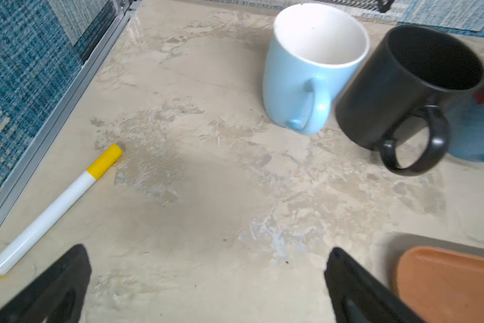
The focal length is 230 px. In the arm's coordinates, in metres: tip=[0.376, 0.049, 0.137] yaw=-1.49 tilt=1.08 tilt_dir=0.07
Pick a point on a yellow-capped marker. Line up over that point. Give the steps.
Yellow-capped marker: pixel (35, 231)
Spot straight below the gripper: (210, 283)
Error right in the image ≈ -0.153 m
Error up in the image ≈ 0.038 m
Image right, in the arm's axes = (cos(yaw), sin(yaw)) = (cos(-1.49), sin(-1.49)) = (0.081, -0.997)
Image up, in the arm's axes = (-sin(yaw), cos(yaw)) = (0.997, 0.081)
Move = error right × image right + error up × image up = -0.153 × (0.081, -0.997) + 0.038 × (0.997, 0.081) = (0.025, 0.156) m
Target = tip + move = (0.376, 0.049) + (0.025, 0.156) = (0.401, 0.205) m
Distance to move = √(0.025² + 0.156²) = 0.158 m
Lined up before moving (within 0.02 m)? 0.158 ≥ 0.02, so no
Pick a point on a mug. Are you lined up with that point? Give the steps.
Mug: pixel (319, 44)
Spot straight below the gripper: (210, 283)
Error right in the image ≈ 0.116 m
Error up in the image ≈ 0.195 m
Image right, in the arm's axes = (cos(yaw), sin(yaw)) = (cos(-1.49), sin(-1.49)) = (0.081, -0.997)
Image up, in the arm's axes = (-sin(yaw), cos(yaw)) = (0.997, 0.081)
Move = error right × image right + error up × image up = 0.116 × (0.081, -0.997) + 0.195 × (0.997, 0.081) = (0.204, -0.100) m
Target = tip + move = (0.376, 0.049) + (0.204, -0.100) = (0.580, -0.051) m
Distance to move = √(0.204² + (-0.100)²) = 0.227 m
Lined up (within 0.02 m)? 0.227 ≥ 0.02, so no
